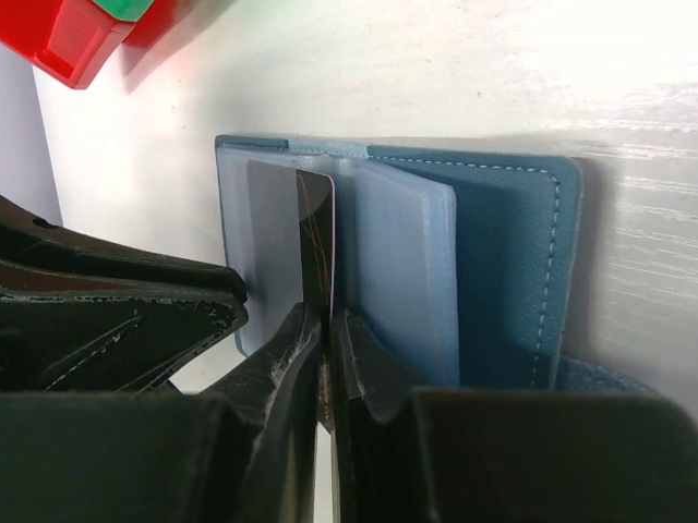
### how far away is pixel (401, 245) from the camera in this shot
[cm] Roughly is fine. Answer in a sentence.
Along the camera's viewing axis, pixel (401, 245) is 12 centimeters out.

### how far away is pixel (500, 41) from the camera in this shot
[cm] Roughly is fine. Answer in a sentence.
Along the camera's viewing axis, pixel (500, 41) is 10 centimeters out.

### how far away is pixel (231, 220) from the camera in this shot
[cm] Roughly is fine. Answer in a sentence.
Along the camera's viewing axis, pixel (231, 220) is 20 centimeters out.

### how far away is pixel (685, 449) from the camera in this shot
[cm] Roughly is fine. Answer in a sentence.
Along the camera's viewing axis, pixel (685, 449) is 3 centimeters out.

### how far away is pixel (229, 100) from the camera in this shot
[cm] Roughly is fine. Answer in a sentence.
Along the camera's viewing axis, pixel (229, 100) is 20 centimeters out.

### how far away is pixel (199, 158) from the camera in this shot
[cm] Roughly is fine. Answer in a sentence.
Along the camera's viewing axis, pixel (199, 158) is 23 centimeters out.

